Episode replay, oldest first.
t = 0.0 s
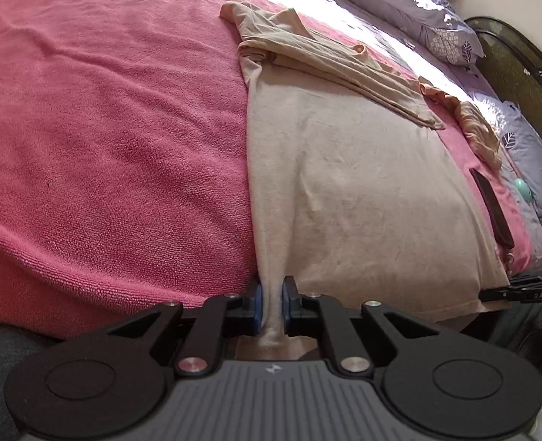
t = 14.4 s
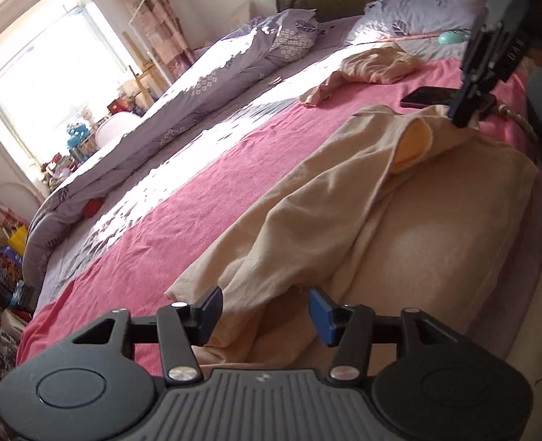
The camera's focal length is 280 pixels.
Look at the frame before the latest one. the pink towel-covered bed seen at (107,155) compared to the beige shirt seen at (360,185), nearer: The pink towel-covered bed
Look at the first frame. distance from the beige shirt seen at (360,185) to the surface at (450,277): 14.5cm
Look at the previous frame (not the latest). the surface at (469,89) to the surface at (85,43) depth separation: 73.9cm
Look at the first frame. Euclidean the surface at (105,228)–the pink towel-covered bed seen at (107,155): 5.1cm
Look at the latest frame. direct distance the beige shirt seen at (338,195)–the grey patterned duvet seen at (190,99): 103.7cm
